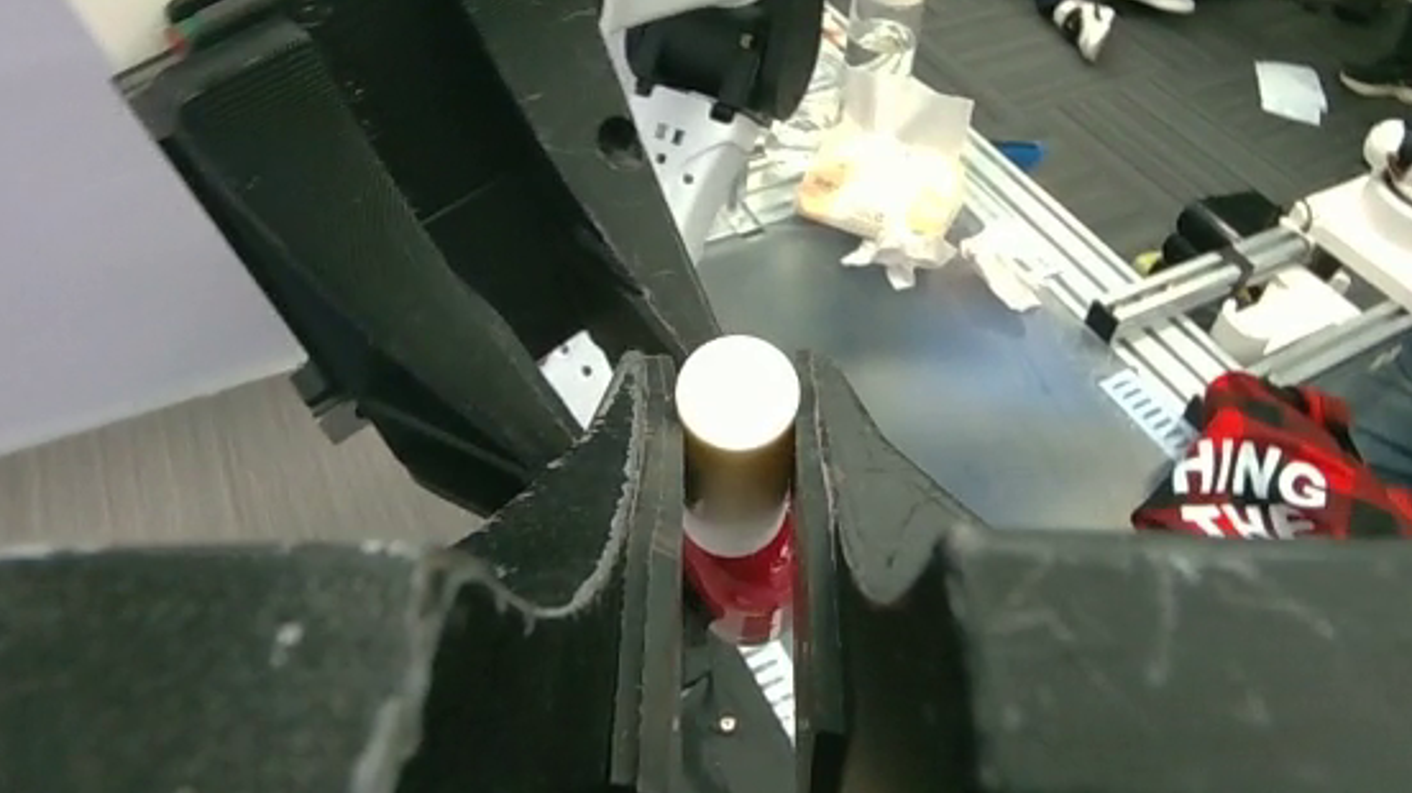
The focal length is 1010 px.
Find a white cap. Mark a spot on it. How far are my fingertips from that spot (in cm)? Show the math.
Where the fingertips would meet: pixel (736, 371), depth: about 14.9 cm
White cap: pixel (737, 382), depth: about 12.2 cm
Forward = object depth - fingertip depth = 12.2 - 14.9 = -2.7 cm
Right of the fingertips: about 0.1 cm
Down from the fingertips: about -0.2 cm
Total distance = sqrt(forward^2 + right^2 + down^2) = sqrt((-2.7)^2 + 0.1^2 + (-0.2)^2) = 2.7 cm
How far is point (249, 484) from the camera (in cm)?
67.0
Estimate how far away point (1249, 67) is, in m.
2.968
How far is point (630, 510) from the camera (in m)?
0.096
